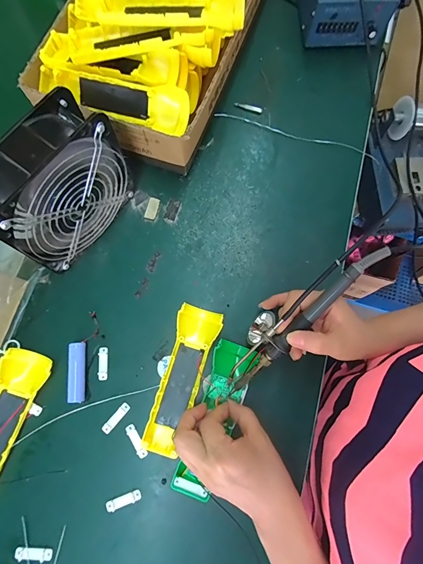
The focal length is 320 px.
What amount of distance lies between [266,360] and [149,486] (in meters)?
0.193

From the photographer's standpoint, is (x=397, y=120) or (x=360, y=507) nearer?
(x=360, y=507)

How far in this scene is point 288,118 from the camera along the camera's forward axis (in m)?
0.470

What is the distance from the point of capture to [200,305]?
1.323ft

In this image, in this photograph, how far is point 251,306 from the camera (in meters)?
0.401

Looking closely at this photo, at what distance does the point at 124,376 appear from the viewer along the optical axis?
0.380m

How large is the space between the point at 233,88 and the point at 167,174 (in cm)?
17.6

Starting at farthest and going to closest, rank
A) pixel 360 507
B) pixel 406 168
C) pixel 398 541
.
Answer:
1. pixel 406 168
2. pixel 360 507
3. pixel 398 541

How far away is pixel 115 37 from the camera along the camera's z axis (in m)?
0.386

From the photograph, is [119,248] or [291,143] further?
[291,143]

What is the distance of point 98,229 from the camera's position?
405 millimetres

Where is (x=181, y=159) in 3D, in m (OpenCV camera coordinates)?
(-0.038, -0.154, 0.404)

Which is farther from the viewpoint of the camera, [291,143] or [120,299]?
[291,143]

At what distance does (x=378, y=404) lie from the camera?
0.860 feet

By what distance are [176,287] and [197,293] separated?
0.027 metres

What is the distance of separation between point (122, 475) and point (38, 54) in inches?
19.78

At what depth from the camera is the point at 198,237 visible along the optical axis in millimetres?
425

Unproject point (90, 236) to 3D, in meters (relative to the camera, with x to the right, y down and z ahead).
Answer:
(-0.150, -0.056, 0.397)

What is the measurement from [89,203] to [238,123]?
0.838ft

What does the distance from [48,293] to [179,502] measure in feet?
0.945

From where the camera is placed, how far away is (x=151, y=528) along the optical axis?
34.4 centimetres

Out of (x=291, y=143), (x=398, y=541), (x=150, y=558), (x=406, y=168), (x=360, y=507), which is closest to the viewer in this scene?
(x=398, y=541)

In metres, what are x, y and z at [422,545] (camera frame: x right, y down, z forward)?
(0.125, 0.156, 0.190)
